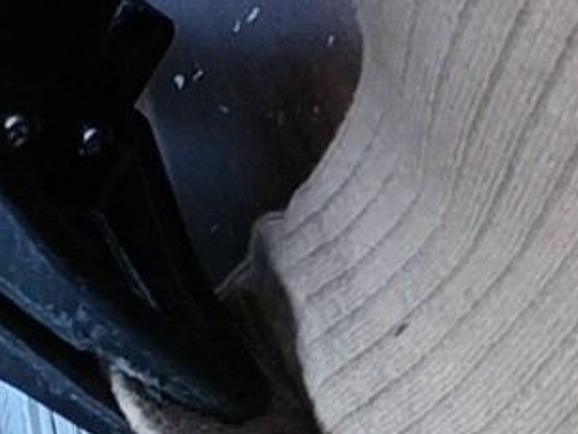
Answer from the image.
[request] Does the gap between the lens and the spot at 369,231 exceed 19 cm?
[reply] No
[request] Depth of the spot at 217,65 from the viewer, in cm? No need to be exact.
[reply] ~16 cm
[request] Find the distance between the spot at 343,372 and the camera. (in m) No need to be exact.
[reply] ~0.10 m
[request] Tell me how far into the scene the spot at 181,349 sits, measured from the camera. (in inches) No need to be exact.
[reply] ~4 in
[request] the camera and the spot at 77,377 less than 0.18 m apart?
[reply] Yes
